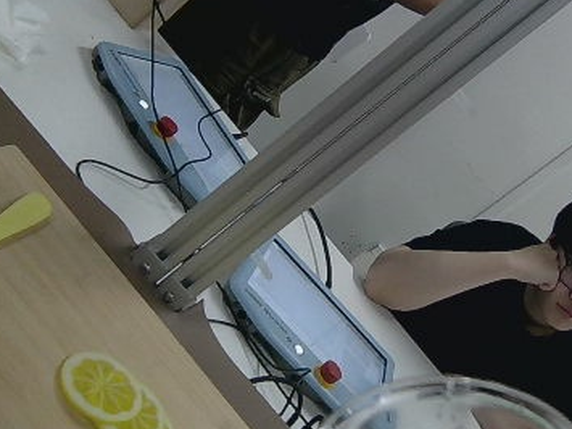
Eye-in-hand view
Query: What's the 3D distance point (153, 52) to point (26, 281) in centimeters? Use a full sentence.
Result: In the real scene, point (153, 52) and point (26, 281) are separated by 82.0 cm, point to point.
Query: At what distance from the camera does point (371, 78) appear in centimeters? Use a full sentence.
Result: In this image, the depth of point (371, 78) is roughly 58.3 cm.
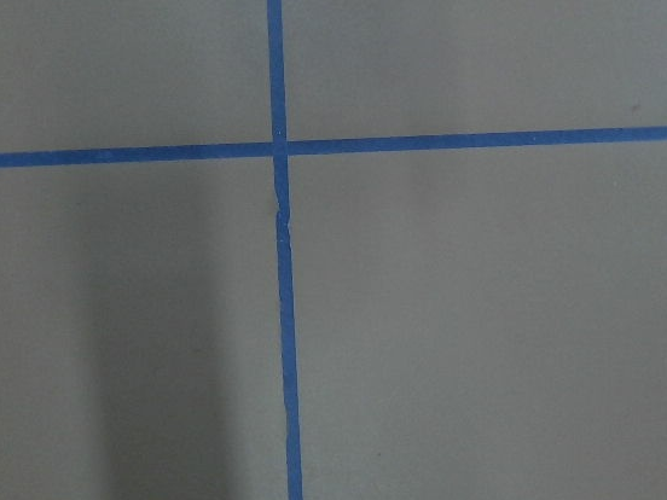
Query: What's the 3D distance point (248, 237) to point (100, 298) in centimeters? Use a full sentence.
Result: In the real scene, point (248, 237) and point (100, 298) are separated by 10.9 cm, point to point.
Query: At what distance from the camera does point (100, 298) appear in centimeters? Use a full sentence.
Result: In this image, the depth of point (100, 298) is roughly 38.8 cm.
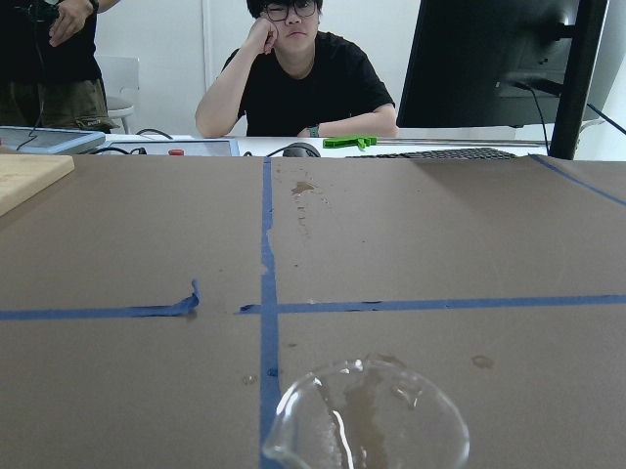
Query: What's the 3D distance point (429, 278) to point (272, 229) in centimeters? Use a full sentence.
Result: In the real scene, point (429, 278) and point (272, 229) are separated by 14.7 cm, point to point.
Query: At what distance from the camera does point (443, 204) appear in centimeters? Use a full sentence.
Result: In this image, the depth of point (443, 204) is roughly 48.5 cm.
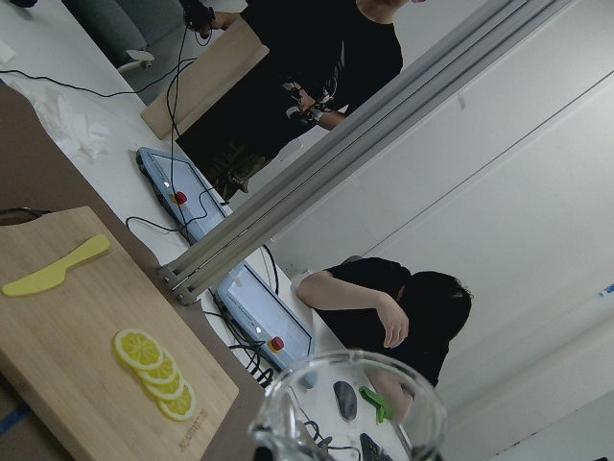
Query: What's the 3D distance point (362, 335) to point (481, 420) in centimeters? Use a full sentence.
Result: In the real scene, point (362, 335) and point (481, 420) are separated by 124.1 cm, point to point.
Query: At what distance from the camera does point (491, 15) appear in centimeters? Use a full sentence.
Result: In this image, the depth of point (491, 15) is roughly 52.5 cm.
